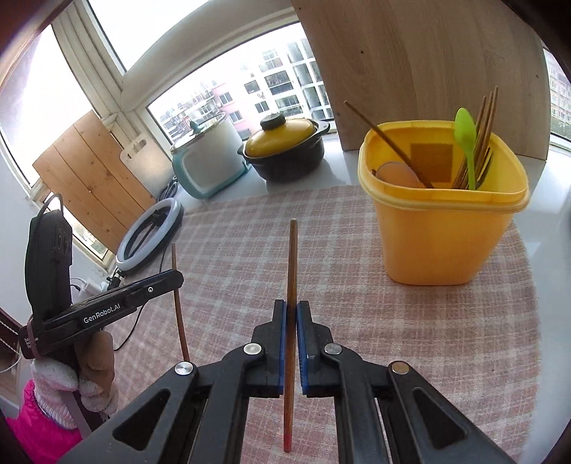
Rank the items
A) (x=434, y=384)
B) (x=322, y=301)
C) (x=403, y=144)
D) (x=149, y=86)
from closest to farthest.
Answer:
(x=434, y=384)
(x=403, y=144)
(x=322, y=301)
(x=149, y=86)

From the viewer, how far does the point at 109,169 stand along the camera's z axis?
0.480 meters

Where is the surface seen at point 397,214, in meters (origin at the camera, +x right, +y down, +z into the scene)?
(0.075, -0.023, 0.136)

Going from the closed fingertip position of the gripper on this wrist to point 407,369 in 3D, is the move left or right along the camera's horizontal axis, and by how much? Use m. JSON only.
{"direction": "right", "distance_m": 0.040}

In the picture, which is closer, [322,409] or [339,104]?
[322,409]

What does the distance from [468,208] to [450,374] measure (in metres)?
0.158

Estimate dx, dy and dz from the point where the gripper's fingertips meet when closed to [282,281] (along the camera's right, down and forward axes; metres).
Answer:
(-0.007, 0.006, 0.156)

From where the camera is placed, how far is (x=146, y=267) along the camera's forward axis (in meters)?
0.437

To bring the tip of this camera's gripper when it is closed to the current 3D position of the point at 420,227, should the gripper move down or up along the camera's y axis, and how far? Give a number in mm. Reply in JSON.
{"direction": "up", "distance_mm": 51}

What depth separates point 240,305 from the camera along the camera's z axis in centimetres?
28.5

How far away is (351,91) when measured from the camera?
32.2cm

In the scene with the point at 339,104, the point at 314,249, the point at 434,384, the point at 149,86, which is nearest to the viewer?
the point at 434,384

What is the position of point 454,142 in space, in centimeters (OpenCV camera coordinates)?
(16.9, -10.7, 15.5)

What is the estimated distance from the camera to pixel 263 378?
0.220ft

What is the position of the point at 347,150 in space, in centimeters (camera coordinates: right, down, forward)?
(12.8, -20.8, 42.3)

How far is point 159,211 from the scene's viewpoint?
53.8 cm

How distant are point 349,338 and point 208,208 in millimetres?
410

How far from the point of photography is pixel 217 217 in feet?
1.436

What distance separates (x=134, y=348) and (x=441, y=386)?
46.5cm

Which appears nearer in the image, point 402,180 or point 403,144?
point 402,180

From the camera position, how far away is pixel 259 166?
389 millimetres

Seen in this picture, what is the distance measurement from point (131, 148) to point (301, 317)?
779mm

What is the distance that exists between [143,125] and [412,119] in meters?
0.799

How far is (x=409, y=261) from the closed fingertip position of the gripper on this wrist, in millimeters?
122

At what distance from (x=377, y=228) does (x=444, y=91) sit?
12.38 inches

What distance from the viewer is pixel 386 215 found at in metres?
0.147
